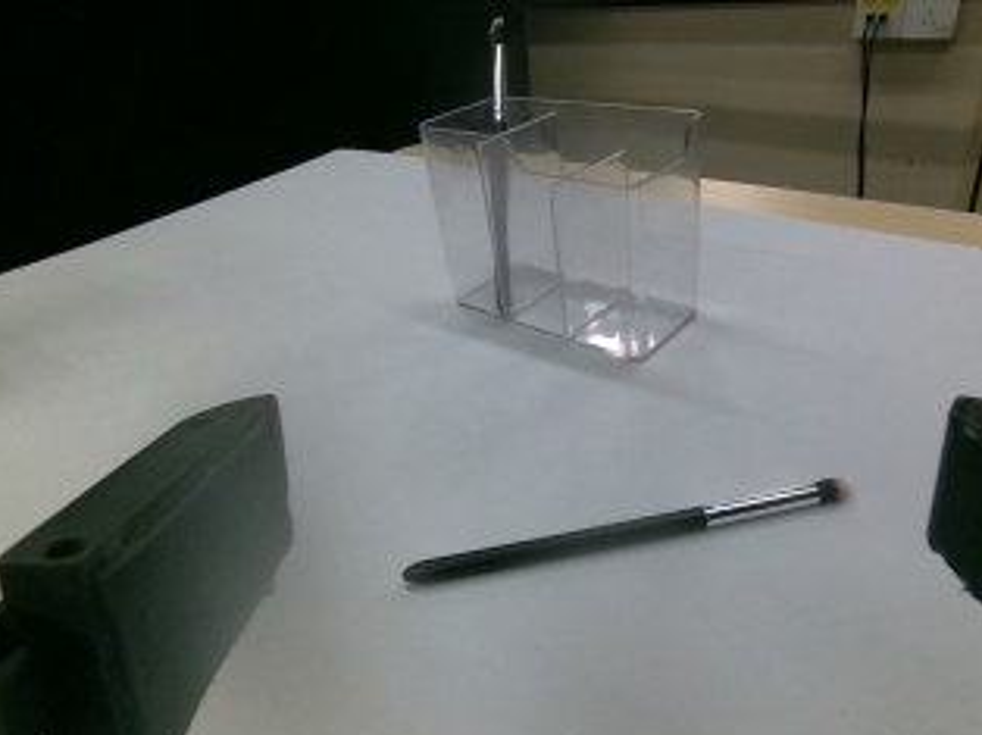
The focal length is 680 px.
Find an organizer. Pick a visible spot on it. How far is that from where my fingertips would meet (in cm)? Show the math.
Where the fingertips would meet: pixel (599, 412), depth ~ 11.2 cm
Organizer: pixel (564, 179), depth ~ 28.8 cm
Ahead = object depth - fingertip depth = 28.8 - 11.2 = 17.6 cm
Right of the fingertips ~ -0.1 cm
Down from the fingertips ~ -8.8 cm
Straight-line distance = sqrt(ahead**2 + right**2 + down**2) = sqrt(17.6**2 + (-0.1)**2 + (-8.8)**2) = 19.7 cm
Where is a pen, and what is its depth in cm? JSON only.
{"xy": [692, 520], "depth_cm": 23.0}
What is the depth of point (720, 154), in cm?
155.9
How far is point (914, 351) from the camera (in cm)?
30.0
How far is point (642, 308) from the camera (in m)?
0.30
